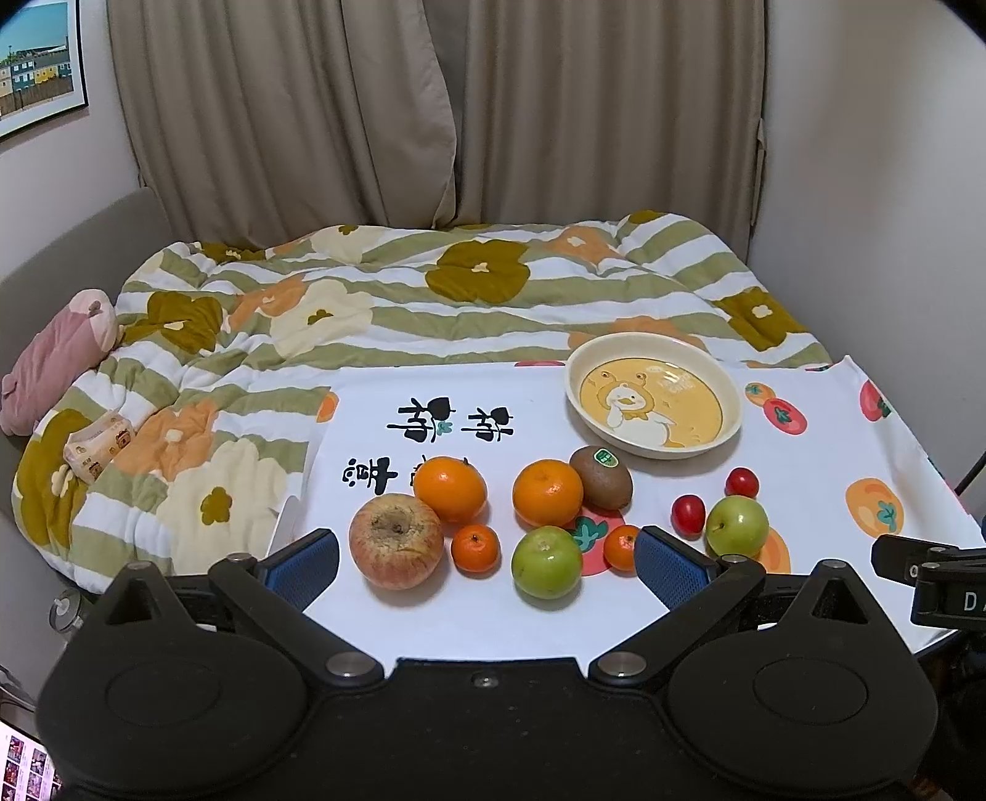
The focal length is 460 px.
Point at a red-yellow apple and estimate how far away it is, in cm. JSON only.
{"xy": [396, 540], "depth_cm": 31.5}
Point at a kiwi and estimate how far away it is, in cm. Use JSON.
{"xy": [601, 478], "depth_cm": 37.8}
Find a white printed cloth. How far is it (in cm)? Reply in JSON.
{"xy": [506, 610], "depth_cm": 33.2}
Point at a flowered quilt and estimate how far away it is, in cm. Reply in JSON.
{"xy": [382, 309], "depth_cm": 99.3}
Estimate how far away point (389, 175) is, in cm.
121.3
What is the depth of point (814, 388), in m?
0.503
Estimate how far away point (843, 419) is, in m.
0.456
